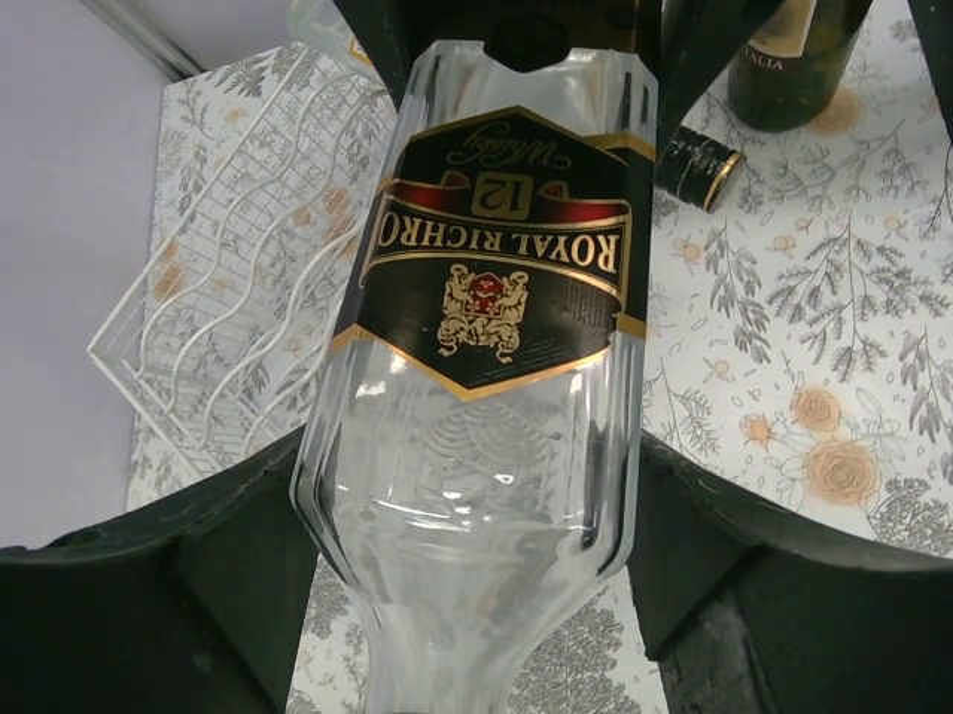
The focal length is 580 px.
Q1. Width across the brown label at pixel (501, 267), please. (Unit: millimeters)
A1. 62mm.

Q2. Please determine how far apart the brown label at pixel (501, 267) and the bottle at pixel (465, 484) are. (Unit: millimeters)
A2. 44mm.

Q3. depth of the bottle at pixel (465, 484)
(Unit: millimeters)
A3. 106mm.

